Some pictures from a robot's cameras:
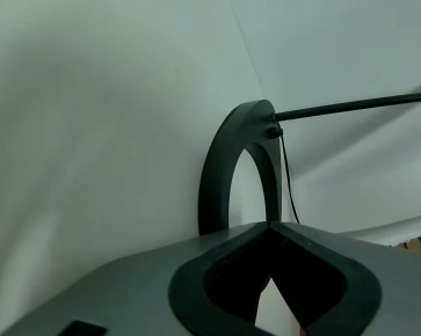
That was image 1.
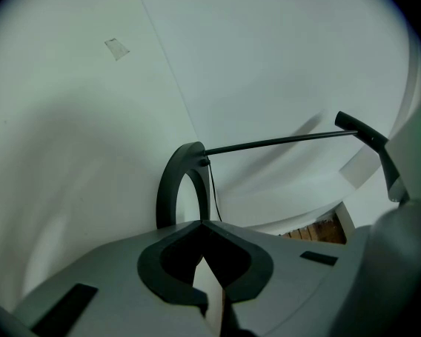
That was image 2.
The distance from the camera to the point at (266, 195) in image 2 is 46cm.
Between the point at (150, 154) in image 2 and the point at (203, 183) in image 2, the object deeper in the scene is the point at (203, 183) in image 2.
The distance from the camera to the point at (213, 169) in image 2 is 37cm.
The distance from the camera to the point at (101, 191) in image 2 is 5cm.
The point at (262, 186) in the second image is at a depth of 45cm.
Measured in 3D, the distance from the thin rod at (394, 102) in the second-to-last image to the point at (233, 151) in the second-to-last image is 18cm.
